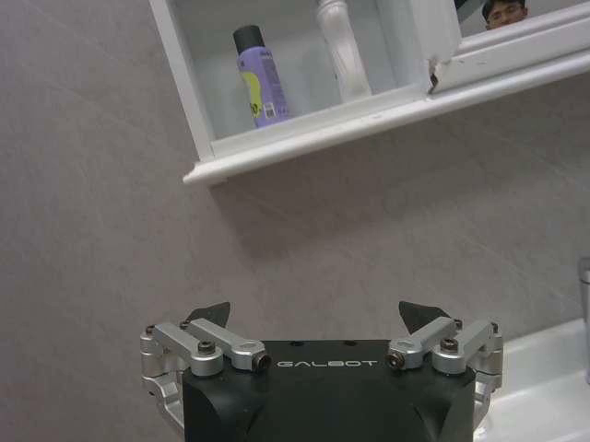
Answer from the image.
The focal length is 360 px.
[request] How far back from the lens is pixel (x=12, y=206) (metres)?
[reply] Roughly 0.504 metres.
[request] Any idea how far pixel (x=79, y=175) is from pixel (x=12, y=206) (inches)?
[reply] Looks like 4.1 inches.
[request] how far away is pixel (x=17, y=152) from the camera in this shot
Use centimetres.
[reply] It's about 49.6 centimetres away.
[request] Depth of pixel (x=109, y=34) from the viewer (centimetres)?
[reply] I'd say 48.7 centimetres.
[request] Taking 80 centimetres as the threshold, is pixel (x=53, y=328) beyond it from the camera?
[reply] nope
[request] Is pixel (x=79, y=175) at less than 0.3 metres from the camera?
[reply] nope
